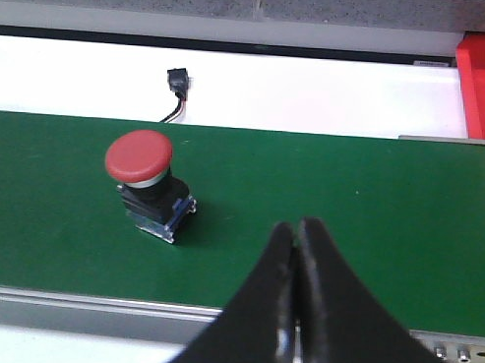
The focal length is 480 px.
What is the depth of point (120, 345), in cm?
35.2
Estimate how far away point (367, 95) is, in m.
0.515
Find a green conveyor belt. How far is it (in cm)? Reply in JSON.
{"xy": [414, 211], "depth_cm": 33.9}
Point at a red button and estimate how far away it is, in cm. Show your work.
Location: (137, 157)
Endpoints: (106, 156), (171, 156)
Apparent span = 171 - 106 = 65 px
Real span ≈ 3.7 cm
Depth = focal length × real span / apparent span = 480 × 3.7 / 65 = 27.3 cm
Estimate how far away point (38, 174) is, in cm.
36.7
